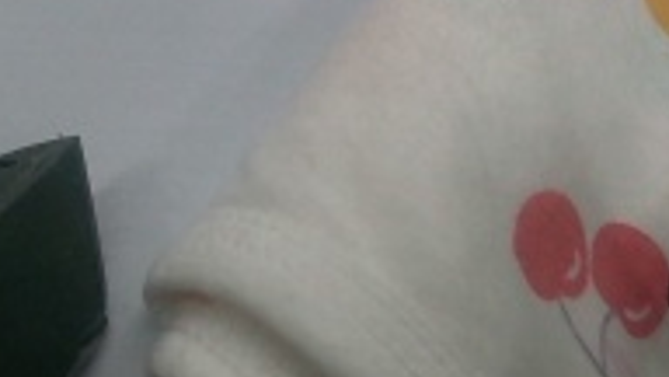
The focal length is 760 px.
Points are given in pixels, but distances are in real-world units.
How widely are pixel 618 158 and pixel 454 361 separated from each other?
0.157ft

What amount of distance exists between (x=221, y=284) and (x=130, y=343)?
0.025 m

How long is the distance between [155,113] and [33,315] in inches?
1.54

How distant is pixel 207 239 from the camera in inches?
3.22

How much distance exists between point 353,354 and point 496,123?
37mm

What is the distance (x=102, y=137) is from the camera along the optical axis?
0.107m

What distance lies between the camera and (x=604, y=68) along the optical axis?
0.353 feet

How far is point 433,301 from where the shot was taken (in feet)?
0.252

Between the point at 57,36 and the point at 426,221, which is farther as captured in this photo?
the point at 57,36

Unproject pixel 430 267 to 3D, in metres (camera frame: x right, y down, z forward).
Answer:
(0.010, 0.008, 0.079)

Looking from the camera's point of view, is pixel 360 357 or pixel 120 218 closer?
pixel 360 357

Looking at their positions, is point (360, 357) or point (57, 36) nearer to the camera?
point (360, 357)

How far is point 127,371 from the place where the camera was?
9.6cm

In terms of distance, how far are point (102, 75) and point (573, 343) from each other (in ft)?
0.241

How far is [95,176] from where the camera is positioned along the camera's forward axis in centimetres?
10.4

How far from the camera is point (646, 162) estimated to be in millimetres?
107

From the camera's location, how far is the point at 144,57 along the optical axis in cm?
11.2

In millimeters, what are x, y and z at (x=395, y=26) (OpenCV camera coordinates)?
(8, -20, 95)

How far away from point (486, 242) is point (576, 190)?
0.83 inches

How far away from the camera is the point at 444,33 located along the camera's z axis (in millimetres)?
95

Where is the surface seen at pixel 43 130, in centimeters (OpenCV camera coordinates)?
(-4.0, -0.8, 10.5)
